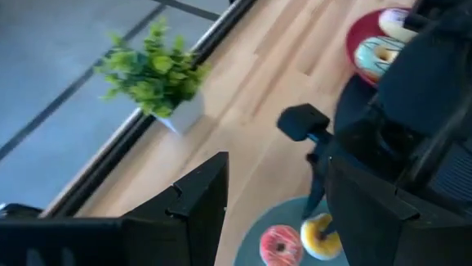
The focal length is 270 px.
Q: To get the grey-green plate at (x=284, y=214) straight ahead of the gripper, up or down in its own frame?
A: Down.
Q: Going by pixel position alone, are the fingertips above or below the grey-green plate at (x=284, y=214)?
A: Above.
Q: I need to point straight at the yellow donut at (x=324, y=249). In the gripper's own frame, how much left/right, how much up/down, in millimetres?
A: 65 mm to the right; 178 mm down.
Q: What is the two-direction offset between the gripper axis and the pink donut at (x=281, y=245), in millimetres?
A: 18 mm to the right; 181 mm down.
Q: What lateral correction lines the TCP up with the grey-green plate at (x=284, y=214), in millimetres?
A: 24 mm to the right.
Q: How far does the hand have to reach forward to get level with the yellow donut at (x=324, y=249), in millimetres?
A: 130 mm.
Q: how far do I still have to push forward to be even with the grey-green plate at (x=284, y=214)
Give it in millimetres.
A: 172 mm.
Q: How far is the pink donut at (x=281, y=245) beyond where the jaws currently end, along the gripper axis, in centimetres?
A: 13.9 cm.
